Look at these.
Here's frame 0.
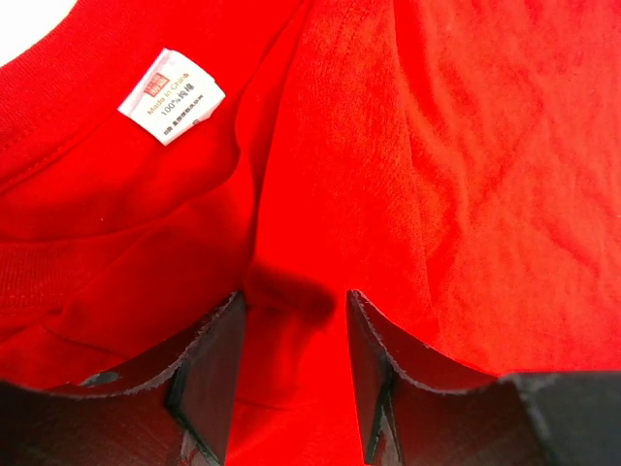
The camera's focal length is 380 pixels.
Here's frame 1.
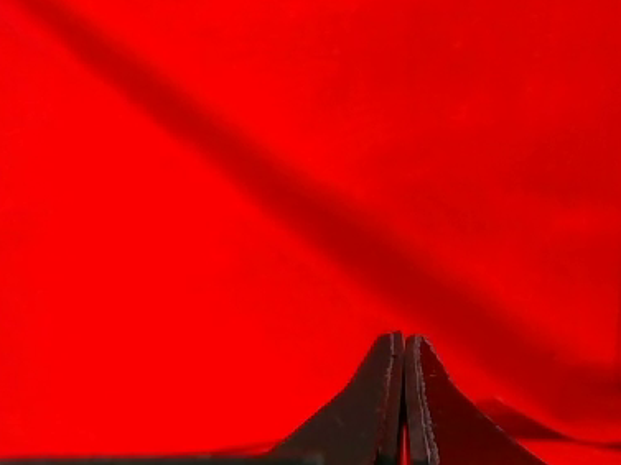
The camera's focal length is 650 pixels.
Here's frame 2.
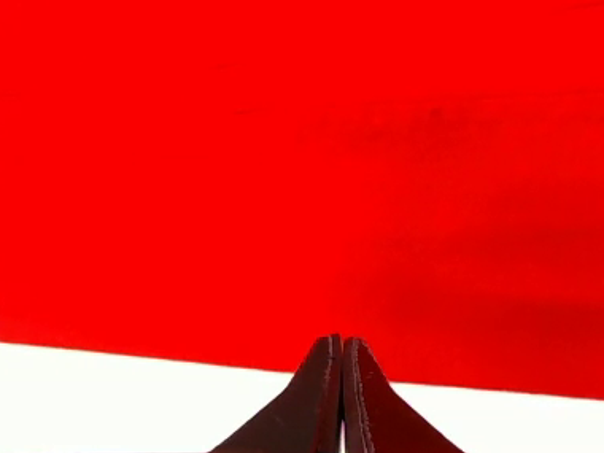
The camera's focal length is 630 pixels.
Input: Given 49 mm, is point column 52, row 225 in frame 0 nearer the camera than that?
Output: no
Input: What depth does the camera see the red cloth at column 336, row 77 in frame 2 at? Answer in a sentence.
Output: The red cloth at column 336, row 77 in frame 2 has a depth from the camera of 199 mm.
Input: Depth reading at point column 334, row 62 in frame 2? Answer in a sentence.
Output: From the lens, point column 334, row 62 in frame 2 is about 199 mm away.
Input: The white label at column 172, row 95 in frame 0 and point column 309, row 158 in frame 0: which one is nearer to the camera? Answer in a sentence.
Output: Looking at the white label at column 172, row 95 in frame 0 and point column 309, row 158 in frame 0, what sits nearer the lens is the white label at column 172, row 95 in frame 0.
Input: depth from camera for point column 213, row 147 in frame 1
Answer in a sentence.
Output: The estimated depth of point column 213, row 147 in frame 1 from the camera is 219 mm.
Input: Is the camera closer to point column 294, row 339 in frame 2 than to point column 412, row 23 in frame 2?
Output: no
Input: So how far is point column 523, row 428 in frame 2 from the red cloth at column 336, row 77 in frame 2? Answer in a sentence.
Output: The straight-line distance between point column 523, row 428 in frame 2 and the red cloth at column 336, row 77 in frame 2 is 131 mm.
